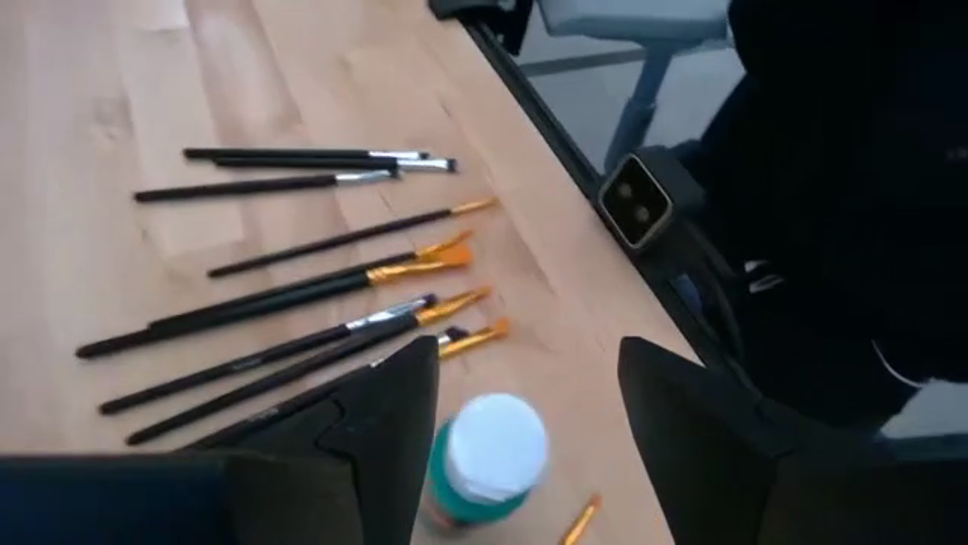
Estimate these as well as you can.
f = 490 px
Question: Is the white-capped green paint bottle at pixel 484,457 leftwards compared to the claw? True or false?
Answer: True.

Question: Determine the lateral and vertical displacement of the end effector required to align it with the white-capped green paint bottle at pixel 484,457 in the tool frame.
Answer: 1.1 cm left / 3.2 cm down.

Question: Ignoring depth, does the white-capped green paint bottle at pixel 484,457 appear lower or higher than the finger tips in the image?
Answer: Lower.

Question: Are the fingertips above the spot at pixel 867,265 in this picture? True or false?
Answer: False.

